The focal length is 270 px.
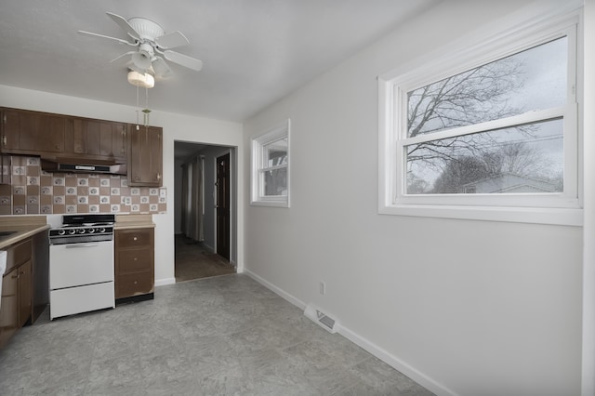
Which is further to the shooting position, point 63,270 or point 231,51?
point 63,270

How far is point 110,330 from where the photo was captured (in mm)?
2488

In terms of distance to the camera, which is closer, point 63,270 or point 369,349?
point 369,349

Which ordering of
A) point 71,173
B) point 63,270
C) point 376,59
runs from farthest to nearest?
point 71,173 > point 63,270 > point 376,59

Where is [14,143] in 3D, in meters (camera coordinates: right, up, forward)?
(-2.95, 0.57, 2.79)

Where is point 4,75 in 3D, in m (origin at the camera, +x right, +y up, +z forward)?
(-2.93, 1.22, 2.67)

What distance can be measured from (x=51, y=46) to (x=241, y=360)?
114 inches

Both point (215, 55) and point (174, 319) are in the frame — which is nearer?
point (215, 55)

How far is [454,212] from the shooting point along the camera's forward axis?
63.1 inches

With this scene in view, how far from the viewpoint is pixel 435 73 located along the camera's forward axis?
1.77m

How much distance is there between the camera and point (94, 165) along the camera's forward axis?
3074 millimetres

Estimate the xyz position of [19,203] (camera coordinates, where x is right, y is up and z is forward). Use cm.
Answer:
(-309, -6, 298)

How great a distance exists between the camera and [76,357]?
6.78 feet

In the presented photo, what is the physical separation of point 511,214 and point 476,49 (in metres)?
0.95

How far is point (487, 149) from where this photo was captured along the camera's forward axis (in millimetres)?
1558

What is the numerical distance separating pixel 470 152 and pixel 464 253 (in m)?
0.61

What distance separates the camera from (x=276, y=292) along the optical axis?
3441 millimetres

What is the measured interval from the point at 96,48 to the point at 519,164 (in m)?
3.09

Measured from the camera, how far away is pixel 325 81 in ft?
8.55

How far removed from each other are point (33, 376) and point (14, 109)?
2.60 metres

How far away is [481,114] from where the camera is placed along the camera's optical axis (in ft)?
5.23

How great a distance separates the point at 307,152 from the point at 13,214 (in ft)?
10.8

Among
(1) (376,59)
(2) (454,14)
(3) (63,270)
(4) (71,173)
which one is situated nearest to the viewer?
(2) (454,14)
